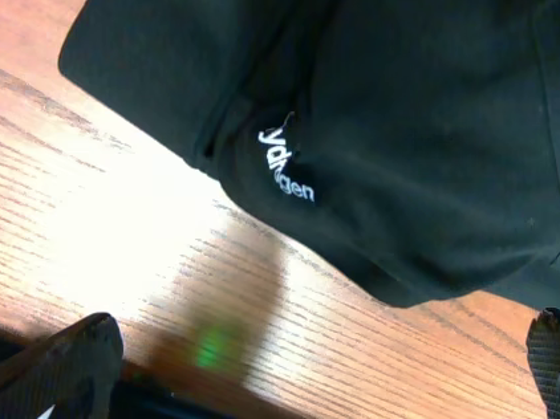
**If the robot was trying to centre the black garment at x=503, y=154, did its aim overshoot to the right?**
No.

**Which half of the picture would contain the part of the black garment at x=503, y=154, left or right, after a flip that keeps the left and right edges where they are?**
Right.

